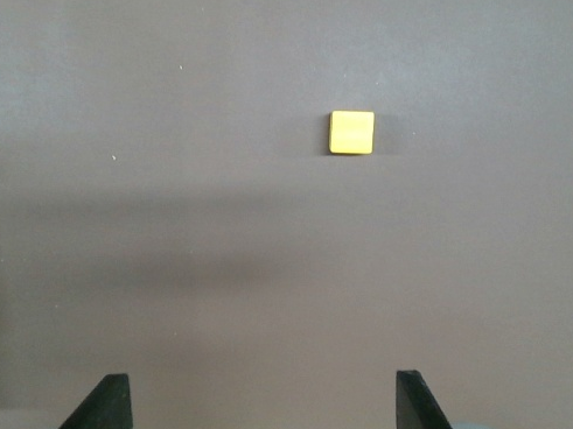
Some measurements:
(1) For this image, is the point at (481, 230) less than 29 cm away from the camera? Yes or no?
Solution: No
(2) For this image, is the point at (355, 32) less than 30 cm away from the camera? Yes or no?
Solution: No
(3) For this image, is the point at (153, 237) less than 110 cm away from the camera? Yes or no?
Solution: Yes
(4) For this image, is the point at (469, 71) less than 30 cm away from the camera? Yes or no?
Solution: No
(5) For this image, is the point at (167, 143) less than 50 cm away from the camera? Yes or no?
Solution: No
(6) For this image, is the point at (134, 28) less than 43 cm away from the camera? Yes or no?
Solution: No
